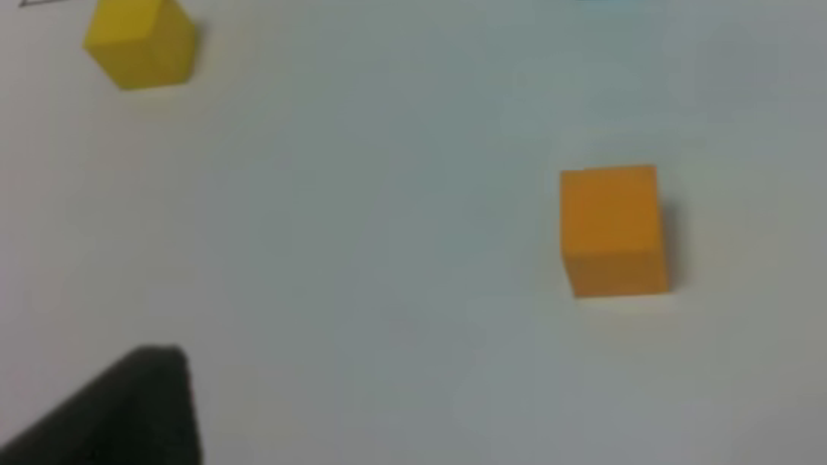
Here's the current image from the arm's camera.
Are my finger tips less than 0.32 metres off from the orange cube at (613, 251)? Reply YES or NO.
YES.

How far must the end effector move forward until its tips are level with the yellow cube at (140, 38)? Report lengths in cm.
Approximately 37.4 centimetres.

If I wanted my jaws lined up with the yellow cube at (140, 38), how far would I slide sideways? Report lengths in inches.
Roughly 7.2 inches to the left for the yellow cube at (140, 38).

